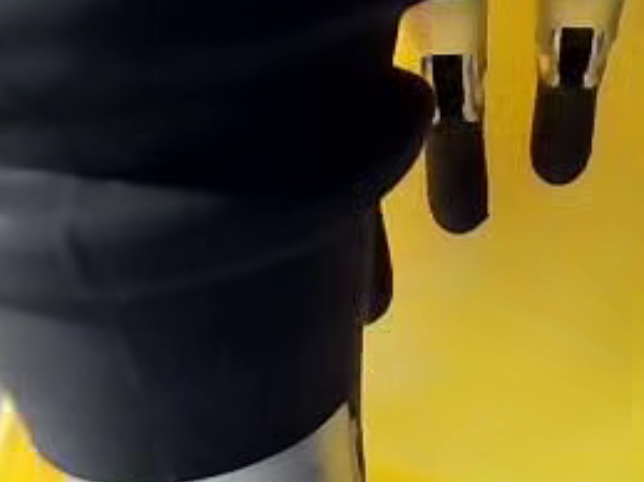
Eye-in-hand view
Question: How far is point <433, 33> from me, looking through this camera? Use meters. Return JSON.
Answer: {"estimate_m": 0.135}

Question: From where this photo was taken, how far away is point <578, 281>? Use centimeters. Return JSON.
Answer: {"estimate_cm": 18.8}

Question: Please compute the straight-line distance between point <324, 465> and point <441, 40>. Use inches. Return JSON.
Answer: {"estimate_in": 3.5}

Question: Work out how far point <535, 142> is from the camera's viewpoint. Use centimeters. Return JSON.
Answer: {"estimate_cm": 16.3}

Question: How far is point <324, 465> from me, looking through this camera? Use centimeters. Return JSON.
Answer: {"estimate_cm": 7.2}

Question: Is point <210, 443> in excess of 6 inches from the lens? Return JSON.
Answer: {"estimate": false}

